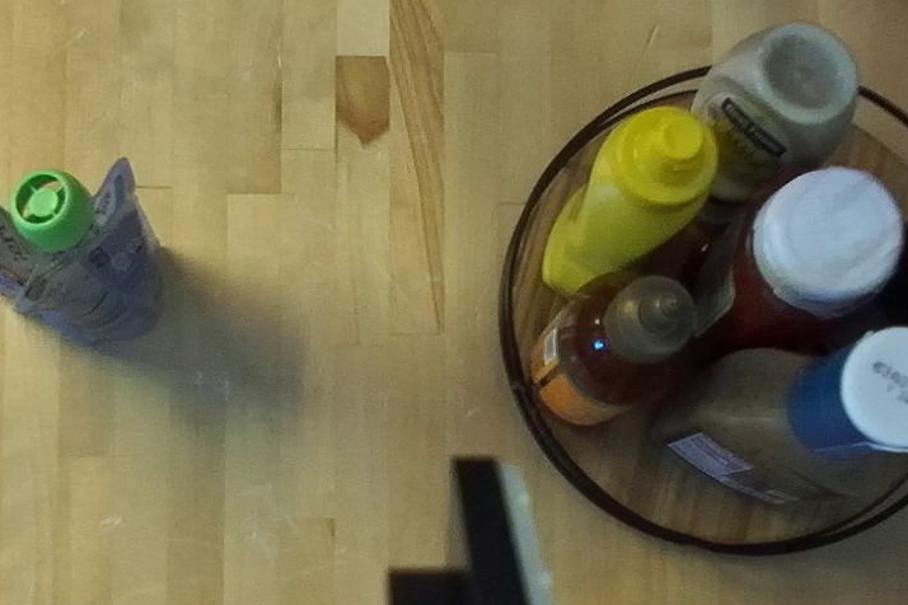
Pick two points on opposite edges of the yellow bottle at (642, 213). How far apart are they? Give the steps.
Physical size ≈ 4.1 cm
Edge pixels: (589, 180), (674, 233)
Apparent size = √((674 - 589)² + (233 - 180)²) = 100 px
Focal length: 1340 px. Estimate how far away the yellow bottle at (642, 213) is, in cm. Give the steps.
Depth = focal length · physical size / apparent size = 1340 · 4.1 / 100 = 54.9 cm
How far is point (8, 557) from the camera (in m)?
0.68
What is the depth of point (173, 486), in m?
0.68
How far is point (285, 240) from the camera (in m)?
0.69
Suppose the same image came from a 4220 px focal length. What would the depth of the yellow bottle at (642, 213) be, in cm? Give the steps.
Depth = focal length · physical size / apparent size = 4220 · 4.1 / 100 = 173.0 cm
